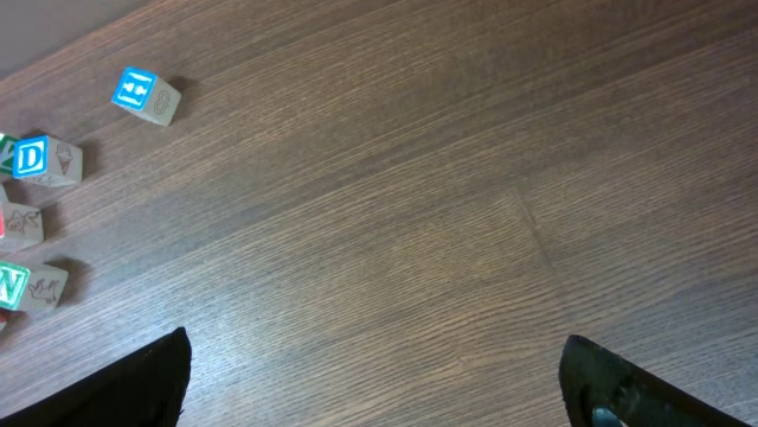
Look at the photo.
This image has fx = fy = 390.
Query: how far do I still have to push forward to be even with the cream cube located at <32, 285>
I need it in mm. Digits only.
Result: 156
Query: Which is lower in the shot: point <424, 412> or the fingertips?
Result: point <424, 412>
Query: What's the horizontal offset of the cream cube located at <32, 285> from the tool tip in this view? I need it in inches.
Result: left by 9.8
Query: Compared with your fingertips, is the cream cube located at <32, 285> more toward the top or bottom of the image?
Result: top
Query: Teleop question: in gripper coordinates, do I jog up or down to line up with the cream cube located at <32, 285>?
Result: down
